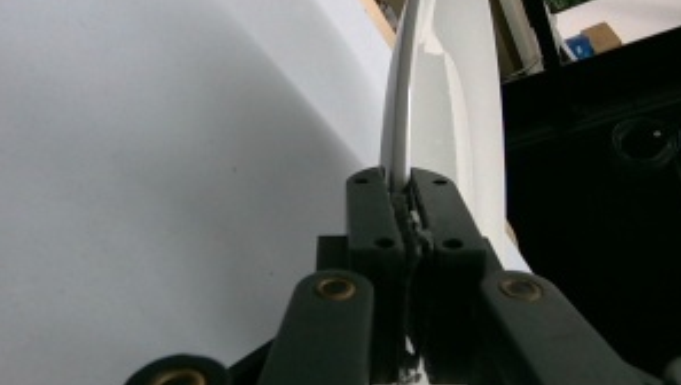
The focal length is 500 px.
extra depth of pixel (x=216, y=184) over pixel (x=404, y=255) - 87 millimetres.
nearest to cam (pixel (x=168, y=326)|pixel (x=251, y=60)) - Pixel (x=168, y=326).
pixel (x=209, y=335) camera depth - 157 millimetres.
